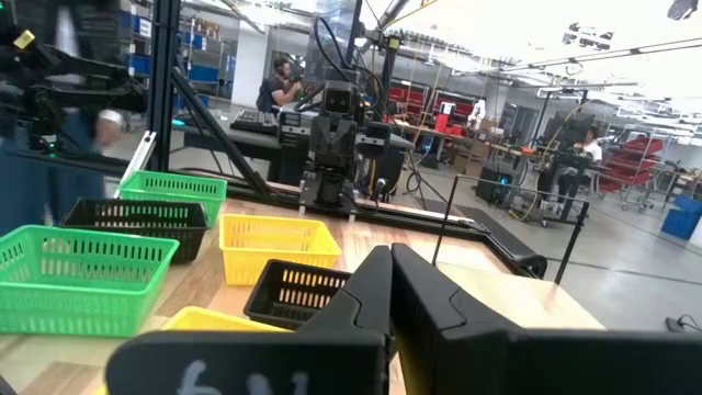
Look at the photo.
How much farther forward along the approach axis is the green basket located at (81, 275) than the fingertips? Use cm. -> 24.5 cm.
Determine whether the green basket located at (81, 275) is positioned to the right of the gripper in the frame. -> No.
